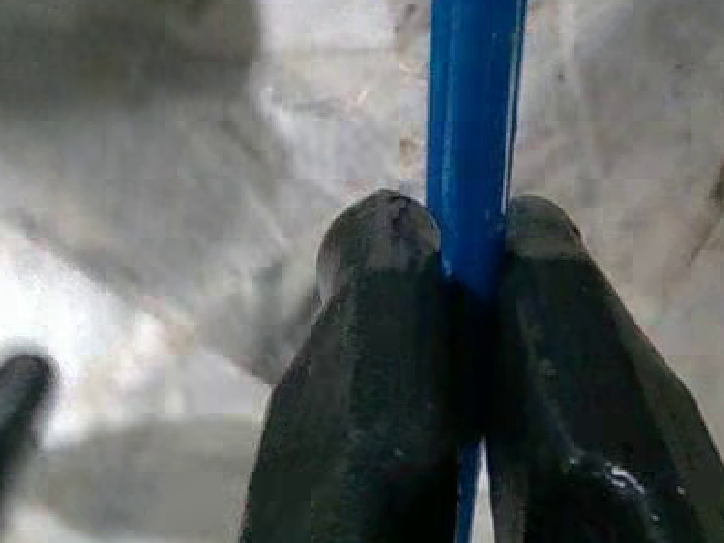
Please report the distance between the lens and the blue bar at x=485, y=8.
Maybe 7.2 cm.
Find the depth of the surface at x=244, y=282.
Close to 79.0 cm.
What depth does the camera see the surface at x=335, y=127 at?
82.5 cm.
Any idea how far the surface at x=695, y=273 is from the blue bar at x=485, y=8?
I'd say 78.6 cm.
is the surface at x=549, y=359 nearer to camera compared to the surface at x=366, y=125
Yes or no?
yes
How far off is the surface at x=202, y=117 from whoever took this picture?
The depth is 83.8 cm.
